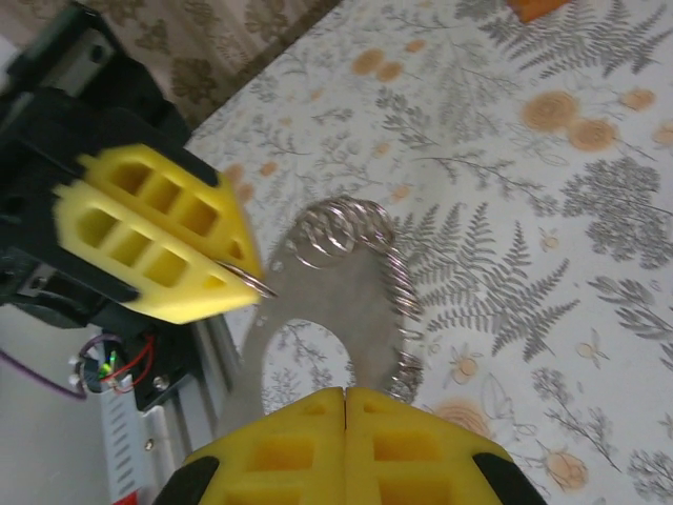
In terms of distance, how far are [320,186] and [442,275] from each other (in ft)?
0.522

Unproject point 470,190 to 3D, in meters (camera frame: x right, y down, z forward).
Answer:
(0.102, -0.048, 0.319)

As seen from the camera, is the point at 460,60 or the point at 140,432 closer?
the point at 140,432

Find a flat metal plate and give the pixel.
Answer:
[347,285]

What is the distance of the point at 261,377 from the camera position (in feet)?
1.081

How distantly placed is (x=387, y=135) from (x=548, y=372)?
0.248 meters

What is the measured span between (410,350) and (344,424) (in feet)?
0.717

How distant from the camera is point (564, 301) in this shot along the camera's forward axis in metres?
0.252

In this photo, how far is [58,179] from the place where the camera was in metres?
0.120

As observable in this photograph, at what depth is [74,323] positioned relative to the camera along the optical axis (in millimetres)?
325

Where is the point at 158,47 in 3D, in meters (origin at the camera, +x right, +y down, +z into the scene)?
(-0.246, -0.277, 0.551)

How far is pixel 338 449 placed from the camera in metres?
0.065

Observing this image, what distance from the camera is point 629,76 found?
0.988 ft

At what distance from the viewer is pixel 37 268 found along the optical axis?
0.149 meters

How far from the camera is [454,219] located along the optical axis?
1.030 feet

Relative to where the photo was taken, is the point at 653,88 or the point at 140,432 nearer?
the point at 653,88

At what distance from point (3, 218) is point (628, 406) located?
283 millimetres

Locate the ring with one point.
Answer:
(247, 278)

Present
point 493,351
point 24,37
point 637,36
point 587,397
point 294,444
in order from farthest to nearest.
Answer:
point 24,37, point 637,36, point 493,351, point 587,397, point 294,444
